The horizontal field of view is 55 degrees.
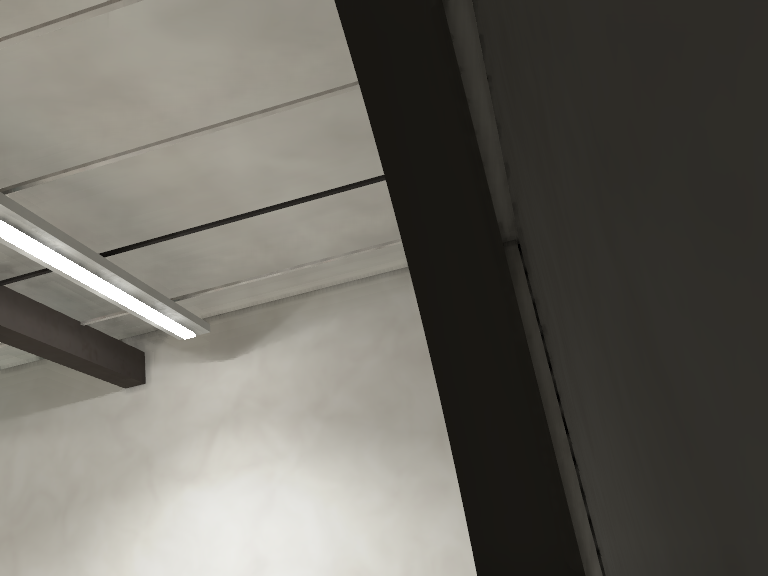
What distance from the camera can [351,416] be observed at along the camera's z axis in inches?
204.12

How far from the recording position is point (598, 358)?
134.8cm

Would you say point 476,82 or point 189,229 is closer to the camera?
point 476,82

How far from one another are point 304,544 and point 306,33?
3.389 m

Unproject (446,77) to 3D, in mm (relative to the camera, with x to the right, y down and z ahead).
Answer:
(11, -38, 131)

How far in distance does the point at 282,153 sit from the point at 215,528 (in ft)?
9.206

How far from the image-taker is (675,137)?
1.483 feet

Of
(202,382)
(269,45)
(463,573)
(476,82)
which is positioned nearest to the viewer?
(269,45)

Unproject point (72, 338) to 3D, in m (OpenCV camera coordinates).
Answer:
(-2.088, 0.339, 4.906)

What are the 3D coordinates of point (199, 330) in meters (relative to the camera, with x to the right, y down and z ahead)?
(-1.261, 0.290, 5.001)

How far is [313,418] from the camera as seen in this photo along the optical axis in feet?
17.223

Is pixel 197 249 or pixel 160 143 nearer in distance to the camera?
pixel 160 143

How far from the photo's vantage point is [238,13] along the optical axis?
291.7cm

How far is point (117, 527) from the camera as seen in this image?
533.8 cm

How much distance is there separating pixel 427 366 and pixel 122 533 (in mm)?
2528

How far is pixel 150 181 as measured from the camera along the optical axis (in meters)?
3.900

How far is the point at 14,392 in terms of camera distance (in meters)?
5.958

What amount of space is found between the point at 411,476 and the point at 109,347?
7.757ft

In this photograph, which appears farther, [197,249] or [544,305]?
[197,249]

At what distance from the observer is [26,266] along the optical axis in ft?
14.874

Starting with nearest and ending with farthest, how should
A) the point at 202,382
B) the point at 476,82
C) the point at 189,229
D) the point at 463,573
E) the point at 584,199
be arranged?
the point at 584,199, the point at 476,82, the point at 189,229, the point at 463,573, the point at 202,382

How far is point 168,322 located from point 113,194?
1.037m

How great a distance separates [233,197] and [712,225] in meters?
3.934
